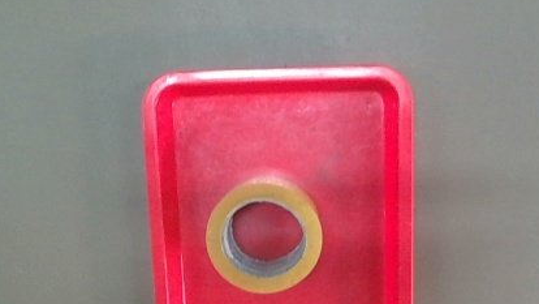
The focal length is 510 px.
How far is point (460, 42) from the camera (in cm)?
50.7
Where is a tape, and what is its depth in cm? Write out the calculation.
Location: (248, 273)
Edges: (209, 257), (317, 216)
Apparent size = sqrt((317 - 209)^2 + (257 - 216)^2) = 116 px
Real size: about 11.3 cm
Depth = focal length * real size / apparent size = 510 * 11.3 / 116 = 49.7 cm
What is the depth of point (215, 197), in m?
0.537
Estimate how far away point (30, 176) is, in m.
0.541
